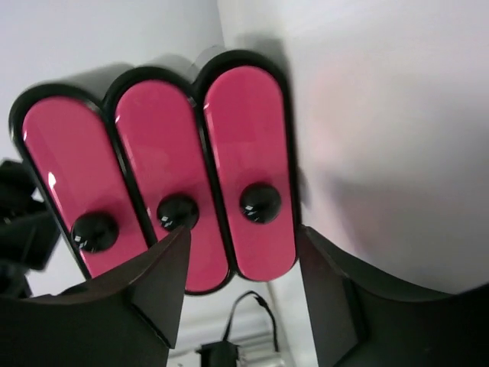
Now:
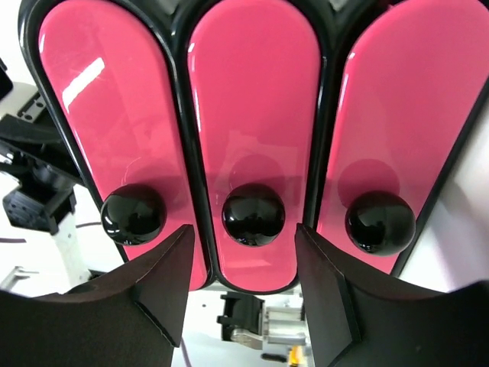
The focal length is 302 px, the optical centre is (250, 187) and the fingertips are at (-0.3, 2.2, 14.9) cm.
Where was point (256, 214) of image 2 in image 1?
[178, 209]
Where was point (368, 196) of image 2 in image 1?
[249, 186]
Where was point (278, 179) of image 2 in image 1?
[189, 186]
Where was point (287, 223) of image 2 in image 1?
[202, 215]
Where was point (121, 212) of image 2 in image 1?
[86, 230]
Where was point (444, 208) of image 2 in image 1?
[302, 186]
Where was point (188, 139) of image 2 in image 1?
[125, 172]
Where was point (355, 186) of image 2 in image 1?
[239, 182]
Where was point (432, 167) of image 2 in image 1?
[281, 161]
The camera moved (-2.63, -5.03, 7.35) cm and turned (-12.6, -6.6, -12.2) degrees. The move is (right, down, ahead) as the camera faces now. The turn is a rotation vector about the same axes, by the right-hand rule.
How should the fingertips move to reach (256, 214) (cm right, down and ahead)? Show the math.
In image 1: (178, 209)
Lens distortion: small
Corrected for the turn = (178, 209) rotated by (12.6, 6.6, 12.2) degrees = (217, 131)
Disparity in y = 131 - 214 = -83 px
Pixels from centre = 131 - 187 = -56 px
Depth = (focal length * move down - pixels from centre * move ahead) / disparity = (302 * (-5.03) - (-56) * 7.35) / (-83) = (-1519.06 - (-411.6)) / (-83) = -1107.46 / (-83) = 13.3 cm
Right of the camera = (x - centre x) * depth / focal length = (256 - 250) * 13.3 / 302 = 0.3 cm
Down from the camera = (y - centre y) * depth / focal length = (214 - 187) * 13.3 / 302 = 1.2 cm
Offset = (right, down, depth) - fingertips = (0.3, 1.2, 13.3) - (-0.3, 2.2, 14.9) = (0.6, -1.0, -1.6) cm
Between the fingers? maybe
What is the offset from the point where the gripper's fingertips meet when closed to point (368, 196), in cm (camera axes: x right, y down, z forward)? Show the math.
In image 1: (249, 186)
Lens distortion: small
Corrected for the turn = (249, 186) rotated by (12.6, 6.6, 12.2) degrees = (292, 122)
Disparity in x = 292 - 368 = -76 px
Pixels from centre = 292 - 250 = 42 px
Depth = (focal length * move right - pixels from centre * move ahead) / disparity = (302 * (-2.63) - 42 * 7.35) / (-76) = (-794.26 - 308.7) / (-76) = -1102.96 / (-76) = 14.5 cm
Right of the camera = (x - centre x) * depth / focal length = (368 - 250) * 14.5 / 302 = 5.7 cm
Down from the camera = (y - centre y) * depth / focal length = (196 - 187) * 14.5 / 302 = 0.4 cm
Offset = (right, down, depth) - fingertips = (5.7, 0.4, 14.5) - (-0.3, 2.2, 14.9) = (6.0, -1.8, -0.4) cm
Between the fingers? no
